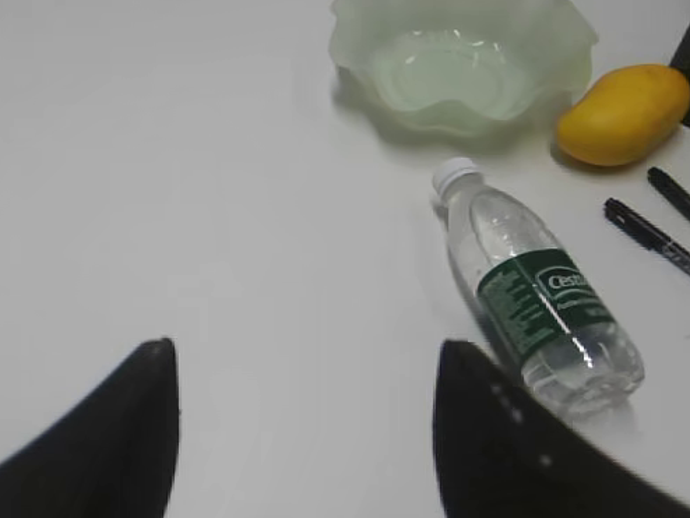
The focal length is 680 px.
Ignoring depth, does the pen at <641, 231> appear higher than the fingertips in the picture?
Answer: yes
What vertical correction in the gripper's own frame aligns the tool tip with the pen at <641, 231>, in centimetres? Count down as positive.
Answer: 10.7
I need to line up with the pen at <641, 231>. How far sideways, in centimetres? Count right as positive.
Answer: 23.2
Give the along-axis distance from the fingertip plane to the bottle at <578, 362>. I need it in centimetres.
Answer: 20.2
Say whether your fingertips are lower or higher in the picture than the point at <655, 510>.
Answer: higher
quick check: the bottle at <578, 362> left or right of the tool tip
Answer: right
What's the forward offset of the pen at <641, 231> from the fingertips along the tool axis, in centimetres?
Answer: 33.1
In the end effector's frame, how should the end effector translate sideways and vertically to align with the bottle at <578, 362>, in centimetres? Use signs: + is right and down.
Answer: (14.3, 12.5)
